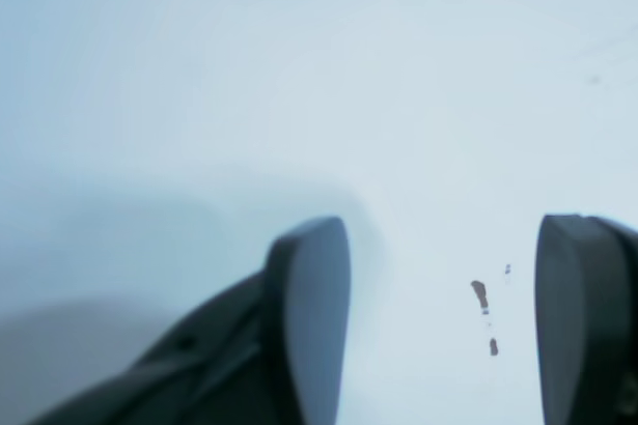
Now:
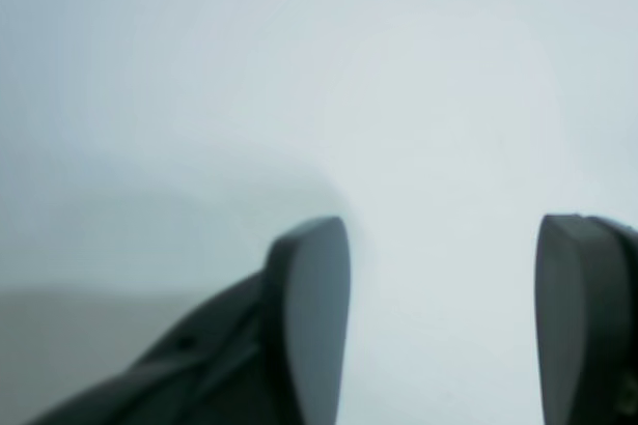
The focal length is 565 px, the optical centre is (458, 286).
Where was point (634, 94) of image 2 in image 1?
[504, 115]
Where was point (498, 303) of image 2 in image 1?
[375, 362]
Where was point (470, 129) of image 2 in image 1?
[324, 173]
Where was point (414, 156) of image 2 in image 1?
[265, 210]
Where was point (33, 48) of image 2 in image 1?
out of view
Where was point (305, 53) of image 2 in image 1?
[130, 109]
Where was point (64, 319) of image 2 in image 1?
out of view
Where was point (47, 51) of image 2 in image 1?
out of view
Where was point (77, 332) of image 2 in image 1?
out of view
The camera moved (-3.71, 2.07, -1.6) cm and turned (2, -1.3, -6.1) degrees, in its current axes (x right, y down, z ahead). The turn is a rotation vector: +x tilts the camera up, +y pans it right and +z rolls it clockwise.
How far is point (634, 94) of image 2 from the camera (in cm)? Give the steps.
Same point in image 1: (504, 115)
Lens distortion: small
Corrected for the turn = (504, 115) rotated by (-2, 1.3, 6.1) degrees = (533, 142)
Parallax in x = 533 − 634 = -101 px
Pixels from centre = 533 − 458 = 75 px
Depth = (focal length × move right − pixels from centre × move ahead) / parallax = (565 × (-3.71) − 75 × (-1.6)) / (-101) = (-2096.15 − (-120)) / (-101) = -1976.15 / (-101) = 19.6 cm
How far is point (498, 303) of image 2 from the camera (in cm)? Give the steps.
Same point in image 1: (375, 362)
Lens distortion: small
Corrected for the turn = (375, 362) rotated by (-2, 1.3, 6.1) degrees = (379, 373)
Parallax in x = 379 − 498 = -119 px
Pixels from centre = 379 − 458 = -79 px
Depth = (focal length × move right − pixels from centre × move ahead) / parallax = (565 × (-3.71) − (-79) × (-1.6)) / (-119) = (-2096.15 − 126.4) / (-119) = -2222.55 / (-119) = 18.7 cm
